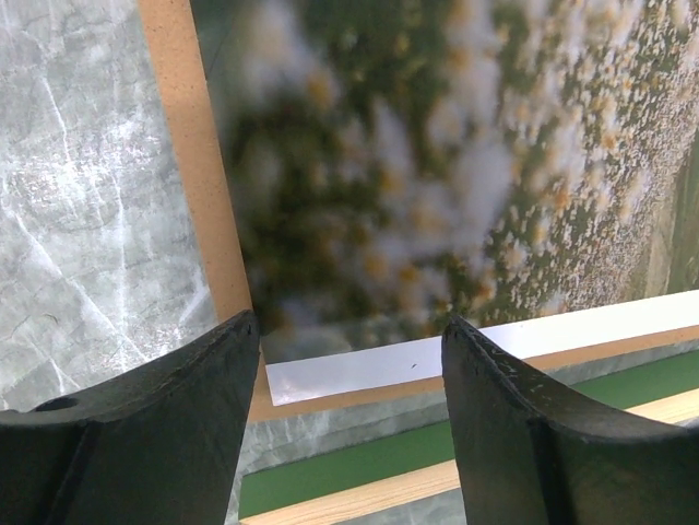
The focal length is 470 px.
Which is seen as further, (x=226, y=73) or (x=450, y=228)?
(x=450, y=228)

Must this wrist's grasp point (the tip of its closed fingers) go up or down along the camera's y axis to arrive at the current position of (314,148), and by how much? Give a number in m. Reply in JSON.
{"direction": "up", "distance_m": 0.051}

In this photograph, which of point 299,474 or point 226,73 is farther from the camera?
point 299,474

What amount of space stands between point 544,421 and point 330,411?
0.391ft

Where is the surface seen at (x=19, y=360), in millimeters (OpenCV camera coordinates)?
(-103, 30, 150)

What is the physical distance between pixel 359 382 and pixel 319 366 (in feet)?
0.053

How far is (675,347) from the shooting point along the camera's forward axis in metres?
0.189

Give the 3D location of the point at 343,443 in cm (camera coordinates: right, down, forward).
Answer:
(-0.2, 7.0, 18.3)

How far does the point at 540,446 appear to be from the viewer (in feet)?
0.205

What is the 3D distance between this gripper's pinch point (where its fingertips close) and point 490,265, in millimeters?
51

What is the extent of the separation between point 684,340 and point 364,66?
166 mm

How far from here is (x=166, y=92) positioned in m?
0.125

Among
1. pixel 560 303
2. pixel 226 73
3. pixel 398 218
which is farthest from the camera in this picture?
pixel 560 303

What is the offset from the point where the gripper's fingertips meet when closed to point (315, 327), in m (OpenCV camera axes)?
(-0.012, 0.003, 0.007)

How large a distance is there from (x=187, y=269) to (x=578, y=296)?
13.5cm

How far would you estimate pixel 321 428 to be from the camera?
178 millimetres

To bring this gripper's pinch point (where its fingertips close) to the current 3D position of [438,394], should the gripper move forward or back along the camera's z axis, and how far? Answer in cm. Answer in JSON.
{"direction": "forward", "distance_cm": 3.1}

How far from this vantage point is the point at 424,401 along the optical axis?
0.593 feet

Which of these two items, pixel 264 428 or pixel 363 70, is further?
pixel 264 428

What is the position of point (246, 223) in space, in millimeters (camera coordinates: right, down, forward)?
(-30, -11, 140)

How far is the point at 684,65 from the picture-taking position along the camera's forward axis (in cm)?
14.0

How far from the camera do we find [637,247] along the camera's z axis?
0.535 ft

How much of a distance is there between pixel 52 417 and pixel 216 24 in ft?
0.320

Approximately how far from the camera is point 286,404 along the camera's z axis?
0.167 meters

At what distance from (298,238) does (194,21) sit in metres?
0.063

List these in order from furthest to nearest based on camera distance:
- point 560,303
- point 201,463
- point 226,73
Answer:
point 560,303 > point 226,73 > point 201,463

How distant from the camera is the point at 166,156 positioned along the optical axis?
5.22 inches
